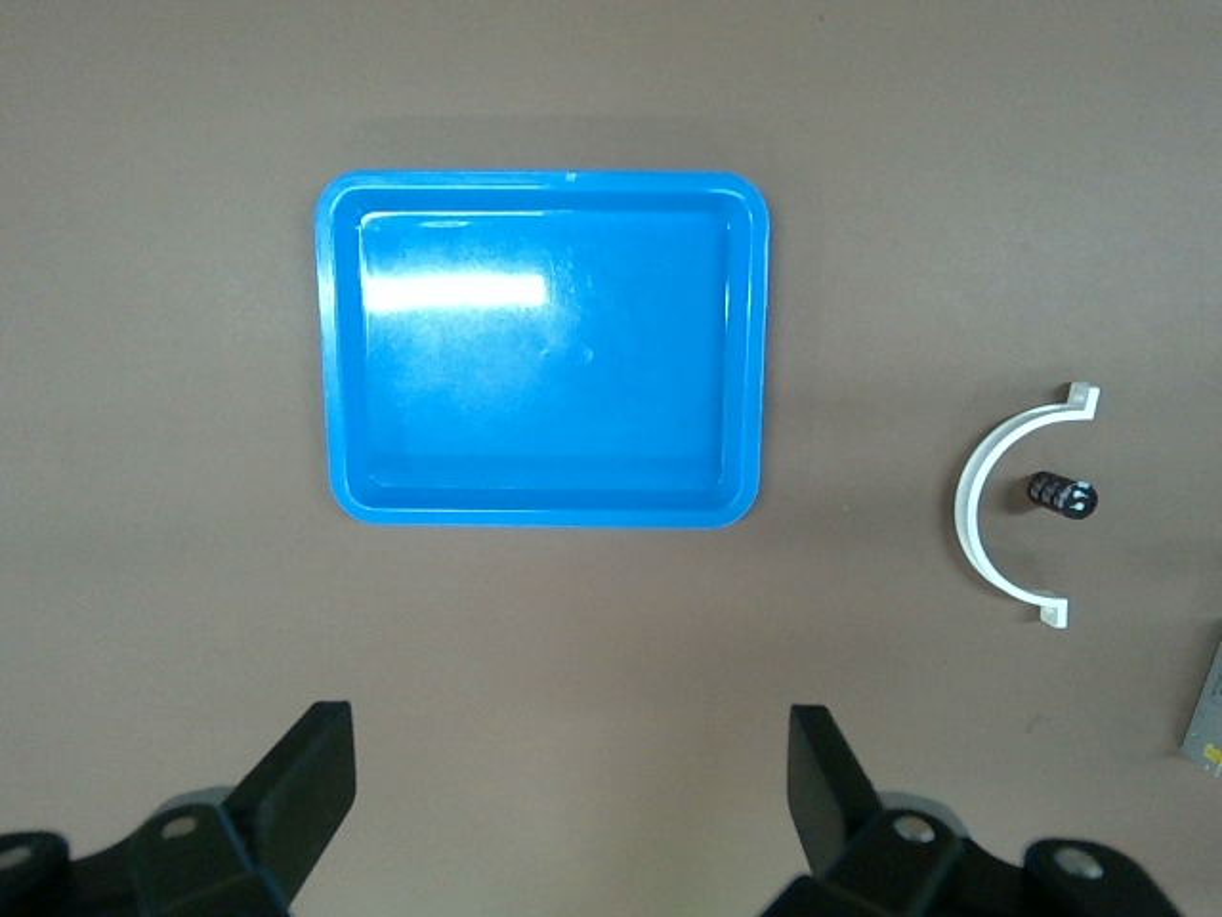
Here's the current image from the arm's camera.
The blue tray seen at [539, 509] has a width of 33.4cm.
